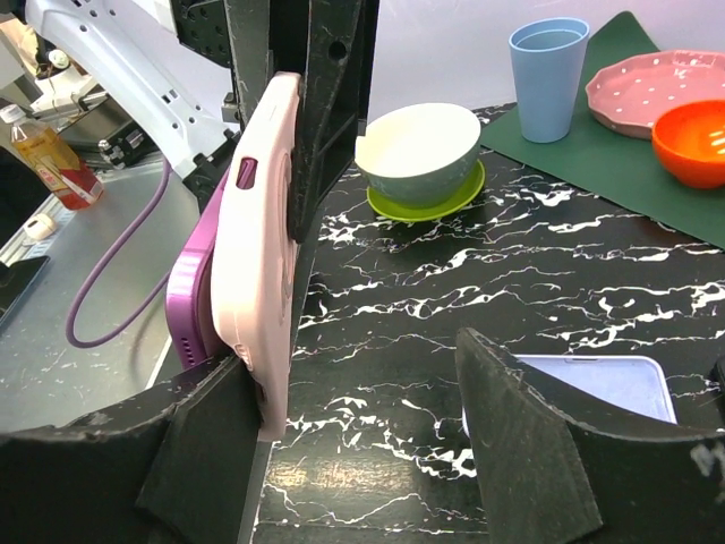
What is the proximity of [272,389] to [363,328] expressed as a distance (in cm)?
33.7

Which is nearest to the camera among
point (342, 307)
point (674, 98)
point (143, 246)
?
point (342, 307)

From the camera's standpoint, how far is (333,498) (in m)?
0.35

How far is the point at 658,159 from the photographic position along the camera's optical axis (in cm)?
46.7

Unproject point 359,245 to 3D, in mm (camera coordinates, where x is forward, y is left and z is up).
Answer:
(545, 9, 39)

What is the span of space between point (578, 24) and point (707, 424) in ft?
1.46

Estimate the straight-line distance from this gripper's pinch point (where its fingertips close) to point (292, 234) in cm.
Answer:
5.8

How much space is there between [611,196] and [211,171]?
0.43 m

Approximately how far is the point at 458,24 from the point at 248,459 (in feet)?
2.25

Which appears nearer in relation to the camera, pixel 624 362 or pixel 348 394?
pixel 624 362

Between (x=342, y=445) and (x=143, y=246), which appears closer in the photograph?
(x=342, y=445)

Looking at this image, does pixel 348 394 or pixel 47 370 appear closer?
pixel 348 394

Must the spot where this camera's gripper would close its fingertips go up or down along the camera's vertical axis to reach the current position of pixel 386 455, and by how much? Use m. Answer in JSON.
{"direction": "down", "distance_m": 0.127}

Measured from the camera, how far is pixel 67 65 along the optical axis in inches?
46.80

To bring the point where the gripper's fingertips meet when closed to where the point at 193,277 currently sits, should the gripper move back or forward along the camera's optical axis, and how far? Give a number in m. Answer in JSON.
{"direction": "back", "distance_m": 0.049}

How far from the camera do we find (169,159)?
464 mm

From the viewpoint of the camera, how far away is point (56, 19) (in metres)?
0.39

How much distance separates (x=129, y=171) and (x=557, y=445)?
37.31 inches

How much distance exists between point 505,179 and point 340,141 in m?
0.39

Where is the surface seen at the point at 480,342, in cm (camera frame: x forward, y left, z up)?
(12.4, -3.2, -1.8)

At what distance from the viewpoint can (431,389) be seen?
39.3 centimetres

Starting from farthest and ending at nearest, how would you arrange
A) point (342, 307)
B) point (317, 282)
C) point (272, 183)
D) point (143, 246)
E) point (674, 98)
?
point (143, 246)
point (674, 98)
point (317, 282)
point (342, 307)
point (272, 183)

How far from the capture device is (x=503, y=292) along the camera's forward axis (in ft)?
1.45

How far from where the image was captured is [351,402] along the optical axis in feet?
1.32

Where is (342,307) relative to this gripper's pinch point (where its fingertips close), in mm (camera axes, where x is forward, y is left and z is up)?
(335, 25, -14)

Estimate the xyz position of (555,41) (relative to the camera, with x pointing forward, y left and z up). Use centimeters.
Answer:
(53.3, -22.9, 28.6)

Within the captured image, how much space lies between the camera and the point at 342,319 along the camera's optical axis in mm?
474
